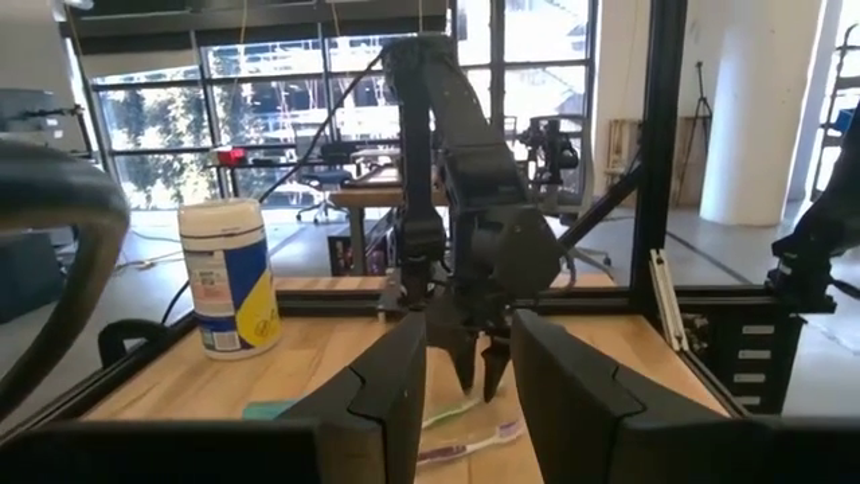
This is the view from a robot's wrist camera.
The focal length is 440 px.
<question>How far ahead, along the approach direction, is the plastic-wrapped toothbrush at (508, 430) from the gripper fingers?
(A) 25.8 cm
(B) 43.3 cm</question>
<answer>A</answer>
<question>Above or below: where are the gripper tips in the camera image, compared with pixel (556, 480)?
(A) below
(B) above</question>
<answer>B</answer>
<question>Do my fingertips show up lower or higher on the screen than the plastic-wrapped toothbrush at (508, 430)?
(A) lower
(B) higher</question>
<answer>B</answer>
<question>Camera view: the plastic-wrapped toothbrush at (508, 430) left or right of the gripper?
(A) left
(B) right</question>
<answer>B</answer>
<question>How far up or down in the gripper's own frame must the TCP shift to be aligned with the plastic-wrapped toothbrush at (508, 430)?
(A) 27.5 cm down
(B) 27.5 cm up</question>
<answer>A</answer>
